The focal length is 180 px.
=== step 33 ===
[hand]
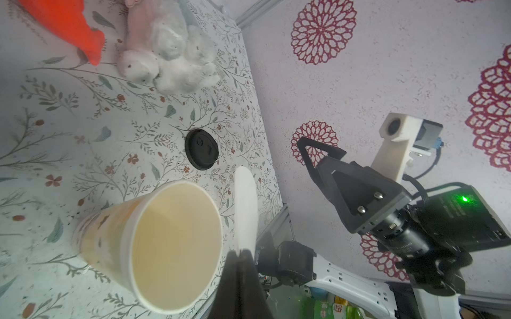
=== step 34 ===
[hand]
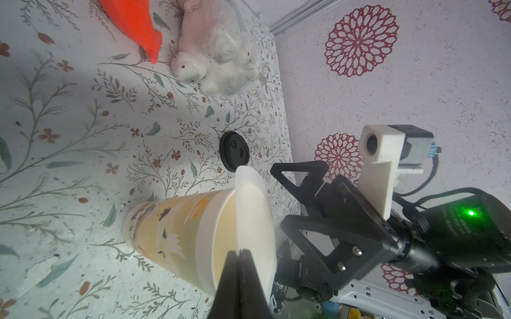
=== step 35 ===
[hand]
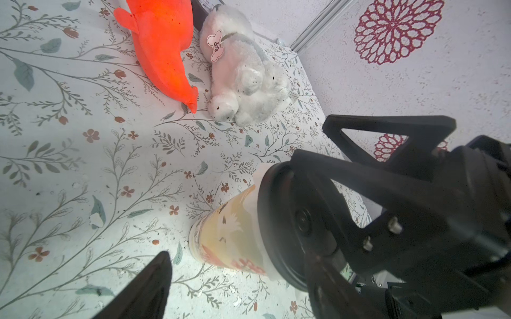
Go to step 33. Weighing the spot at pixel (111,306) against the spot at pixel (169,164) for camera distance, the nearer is the spot at pixel (111,306).
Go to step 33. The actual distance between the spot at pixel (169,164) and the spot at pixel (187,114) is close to 0.124 m.
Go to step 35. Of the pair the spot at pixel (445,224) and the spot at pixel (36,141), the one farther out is the spot at pixel (36,141).
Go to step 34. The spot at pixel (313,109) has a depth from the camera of 0.715 m.
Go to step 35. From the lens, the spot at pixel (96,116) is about 0.236 m away.
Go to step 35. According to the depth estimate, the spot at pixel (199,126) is 0.326 m from the camera.
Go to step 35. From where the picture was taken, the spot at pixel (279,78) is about 0.308 m away.
